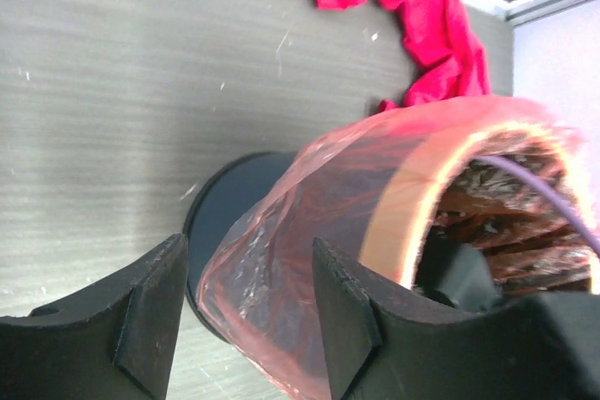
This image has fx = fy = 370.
The trash bag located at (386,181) closer than 200 mm to the fingertips? (Y/N) Answer: Y
